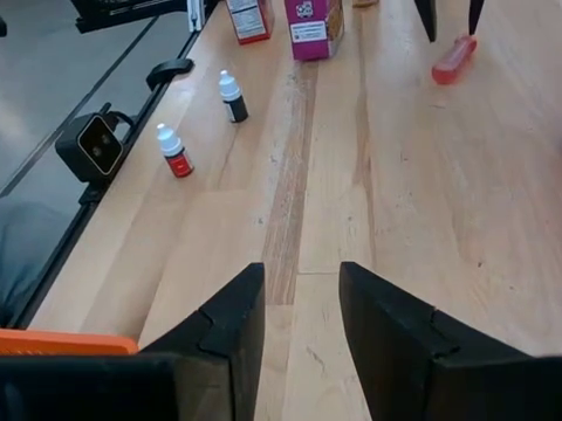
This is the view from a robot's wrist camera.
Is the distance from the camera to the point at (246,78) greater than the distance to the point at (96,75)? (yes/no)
no
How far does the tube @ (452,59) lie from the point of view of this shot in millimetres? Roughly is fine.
335
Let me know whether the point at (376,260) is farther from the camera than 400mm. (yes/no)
no
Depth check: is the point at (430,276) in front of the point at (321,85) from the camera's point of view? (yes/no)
yes
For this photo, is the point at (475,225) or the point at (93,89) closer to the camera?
point at (475,225)
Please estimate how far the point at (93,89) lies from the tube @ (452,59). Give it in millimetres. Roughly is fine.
2787
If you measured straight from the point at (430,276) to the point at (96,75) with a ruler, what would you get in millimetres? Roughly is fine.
3127
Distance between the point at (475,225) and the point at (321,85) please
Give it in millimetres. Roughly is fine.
213
